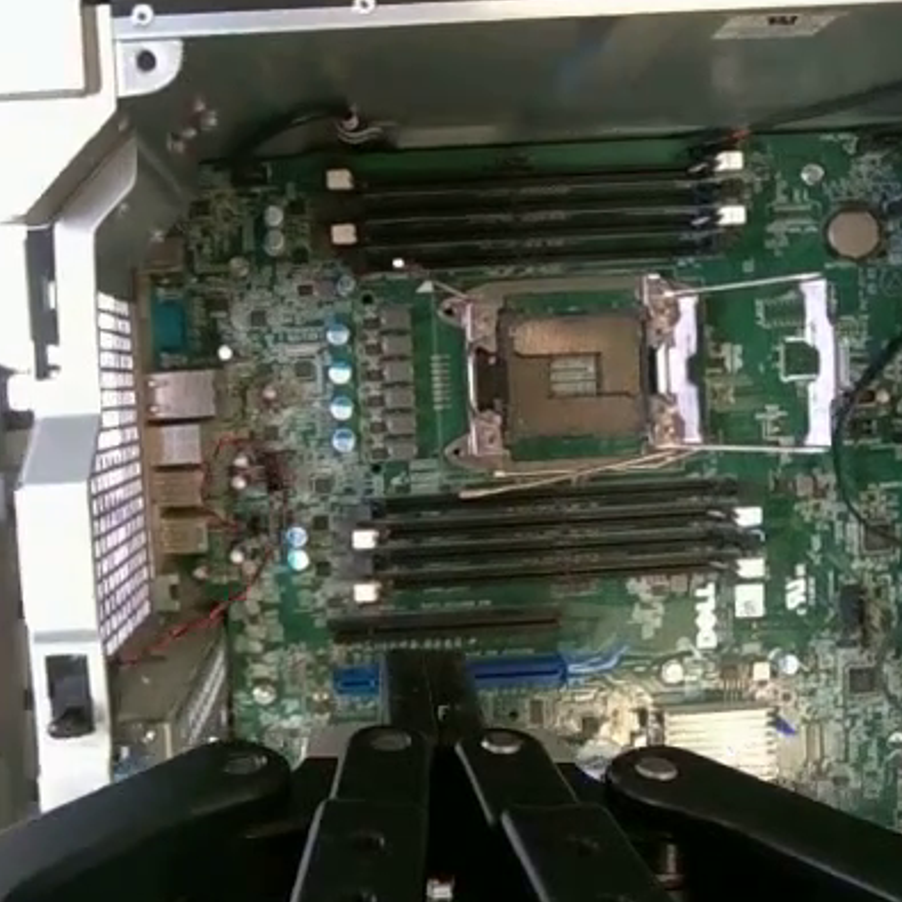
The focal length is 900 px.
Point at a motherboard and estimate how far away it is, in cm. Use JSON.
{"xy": [489, 405], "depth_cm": 35.3}
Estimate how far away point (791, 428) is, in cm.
35.9
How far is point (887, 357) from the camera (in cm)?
33.4
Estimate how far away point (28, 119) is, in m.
0.204
